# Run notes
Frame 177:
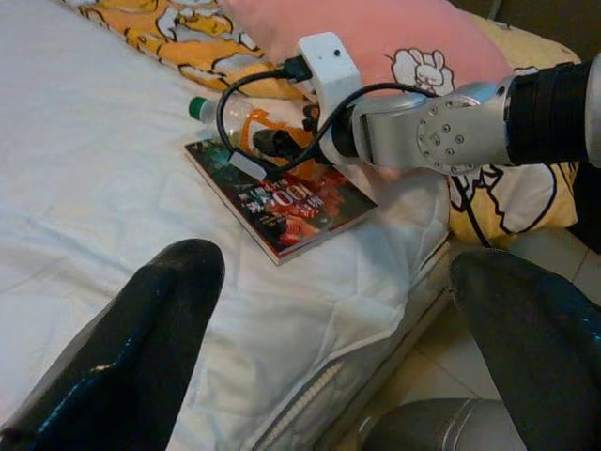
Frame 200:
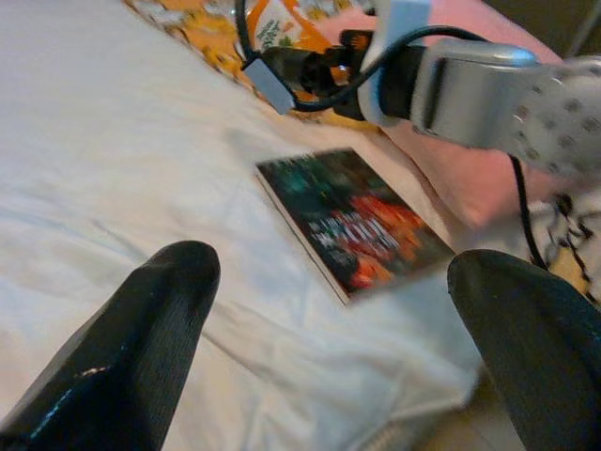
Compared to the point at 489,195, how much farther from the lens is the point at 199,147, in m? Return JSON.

{"answer_m": 0.080}

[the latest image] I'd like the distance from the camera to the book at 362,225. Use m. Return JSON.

{"answer_m": 0.405}

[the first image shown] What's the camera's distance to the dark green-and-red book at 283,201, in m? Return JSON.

{"answer_m": 0.424}

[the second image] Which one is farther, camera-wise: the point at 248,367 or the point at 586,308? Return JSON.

{"answer": "point at 248,367"}

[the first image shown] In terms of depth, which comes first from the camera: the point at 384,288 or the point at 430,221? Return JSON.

{"answer": "point at 384,288"}

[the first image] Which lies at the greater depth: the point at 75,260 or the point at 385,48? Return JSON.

{"answer": "point at 385,48"}

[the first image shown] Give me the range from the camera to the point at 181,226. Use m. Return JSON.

{"answer_m": 0.391}

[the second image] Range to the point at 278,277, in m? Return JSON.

{"answer_m": 0.349}

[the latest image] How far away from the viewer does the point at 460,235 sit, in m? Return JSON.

{"answer_m": 0.450}

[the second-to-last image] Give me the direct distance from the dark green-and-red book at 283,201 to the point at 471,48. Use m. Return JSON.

{"answer_m": 0.309}

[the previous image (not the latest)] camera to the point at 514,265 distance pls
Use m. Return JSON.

{"answer_m": 0.088}

